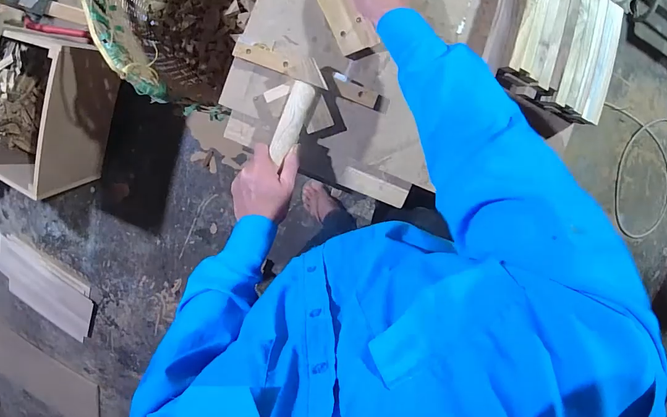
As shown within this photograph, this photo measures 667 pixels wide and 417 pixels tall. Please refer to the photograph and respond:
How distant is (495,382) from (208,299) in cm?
36.3

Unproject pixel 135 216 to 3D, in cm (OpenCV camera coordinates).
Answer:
(-86.5, 5.4, 152.7)

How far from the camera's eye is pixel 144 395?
1.062 ft

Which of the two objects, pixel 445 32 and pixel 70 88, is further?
pixel 70 88

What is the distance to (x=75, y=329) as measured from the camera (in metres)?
1.72

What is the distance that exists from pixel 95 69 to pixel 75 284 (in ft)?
3.87

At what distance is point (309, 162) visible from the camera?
650 millimetres

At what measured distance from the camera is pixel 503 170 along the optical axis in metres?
0.34

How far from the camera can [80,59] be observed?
0.99m

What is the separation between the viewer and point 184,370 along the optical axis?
1.173 feet

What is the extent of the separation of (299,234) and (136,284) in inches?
33.53

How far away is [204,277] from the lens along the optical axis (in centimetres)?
47.7

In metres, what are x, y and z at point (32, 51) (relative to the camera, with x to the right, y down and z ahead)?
(-1.289, -0.644, 1.158)

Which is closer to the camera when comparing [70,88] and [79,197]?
[70,88]

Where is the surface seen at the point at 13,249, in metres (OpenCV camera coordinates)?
(-1.803, 0.320, 1.611)

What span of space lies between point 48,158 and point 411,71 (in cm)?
115.2

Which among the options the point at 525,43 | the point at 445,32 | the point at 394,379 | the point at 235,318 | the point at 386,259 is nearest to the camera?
the point at 394,379

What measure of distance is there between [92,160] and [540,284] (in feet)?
4.91

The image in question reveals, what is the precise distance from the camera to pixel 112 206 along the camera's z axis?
1521 mm

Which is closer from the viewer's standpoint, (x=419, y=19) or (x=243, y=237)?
(x=419, y=19)

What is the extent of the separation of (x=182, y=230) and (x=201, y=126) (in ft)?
1.53

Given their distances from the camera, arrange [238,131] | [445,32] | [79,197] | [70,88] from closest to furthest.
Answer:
1. [445,32]
2. [238,131]
3. [70,88]
4. [79,197]

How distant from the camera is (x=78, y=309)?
1.68 metres
